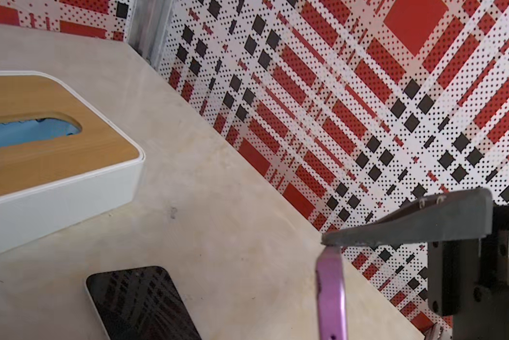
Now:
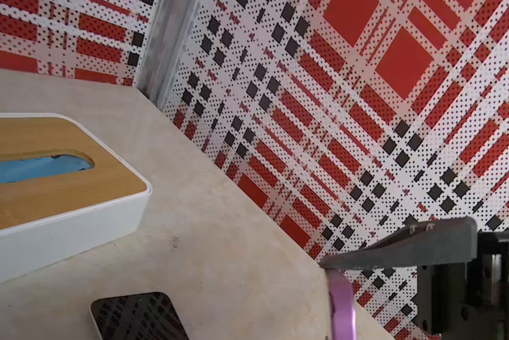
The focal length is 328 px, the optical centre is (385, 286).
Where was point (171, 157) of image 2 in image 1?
[166, 120]
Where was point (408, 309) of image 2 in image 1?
[415, 282]
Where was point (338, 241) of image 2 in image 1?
[344, 212]
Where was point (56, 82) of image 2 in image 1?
[39, 36]
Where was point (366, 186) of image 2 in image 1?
[373, 153]
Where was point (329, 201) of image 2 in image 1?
[334, 168]
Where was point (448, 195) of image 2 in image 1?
[460, 163]
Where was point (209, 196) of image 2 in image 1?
[207, 163]
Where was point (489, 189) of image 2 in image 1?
[505, 157]
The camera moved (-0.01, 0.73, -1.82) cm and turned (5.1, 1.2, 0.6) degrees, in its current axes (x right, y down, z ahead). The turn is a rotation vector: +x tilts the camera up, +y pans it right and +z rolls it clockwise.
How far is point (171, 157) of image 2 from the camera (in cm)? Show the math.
Match in image 1: (166, 120)
Lens distortion: small, but non-square pixels can throw off triangulation
Depth ≈ 54.2 cm
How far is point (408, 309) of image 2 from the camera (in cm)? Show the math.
Match in image 1: (415, 282)
Lens distortion: small
Without the rotation = (415, 282) rotated by (-5.1, -1.2, -0.6) degrees = (408, 311)
Disparity in y = 311 - 309 = 2 px, too small to triangulate
Depth ≈ 68.2 cm
